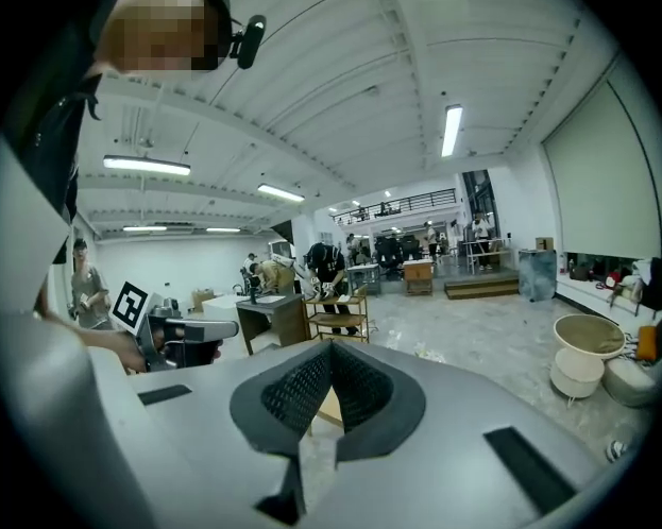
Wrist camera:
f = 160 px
Operator: What is the depth separation between the surface at 397,124 and the surface at 296,161, the farther of the two? (in m)
Robot: ~0.57 metres
Operator: Identify the one closer to the camera: the surface at 223,178 or the surface at 448,144.
Robot: The surface at 448,144
Operator: whats closer to the camera the surface at 259,207 or the surface at 255,191
Robot: The surface at 255,191
Operator: what depth is the surface at 452,292 at
(in m)
Robot: ~2.65 metres
Operator: how far away is the surface at 296,161 from the surface at 452,292
(in m)
Robot: ~3.67 metres
Operator: Distance from the surface at 397,124 to the surface at 448,144? (in m)
Robot: ~0.80 metres
Operator: Could you work out the distance between the surface at 259,207 and the surface at 255,191? (in m)
Robot: ~0.93 metres
